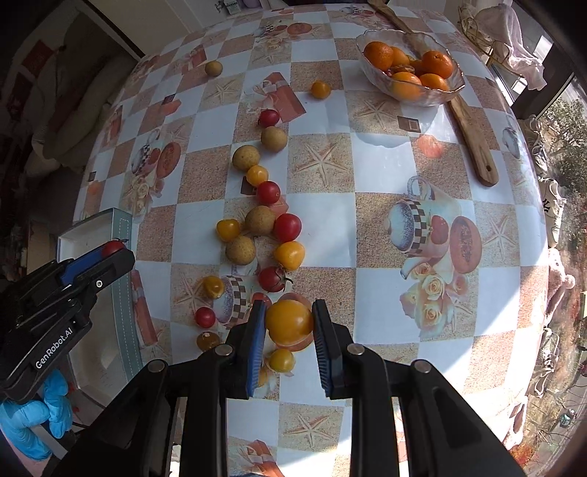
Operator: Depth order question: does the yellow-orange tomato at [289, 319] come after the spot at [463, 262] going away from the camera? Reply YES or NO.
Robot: NO
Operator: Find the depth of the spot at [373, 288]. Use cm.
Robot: ~17.5 cm
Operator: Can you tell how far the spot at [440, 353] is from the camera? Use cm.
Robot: ~15.3 cm
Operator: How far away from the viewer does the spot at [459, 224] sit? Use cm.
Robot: ~16.2 cm
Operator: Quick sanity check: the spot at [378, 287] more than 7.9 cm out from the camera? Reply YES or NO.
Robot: YES
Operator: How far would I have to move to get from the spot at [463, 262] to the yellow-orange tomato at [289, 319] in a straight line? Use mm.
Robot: ~167 mm
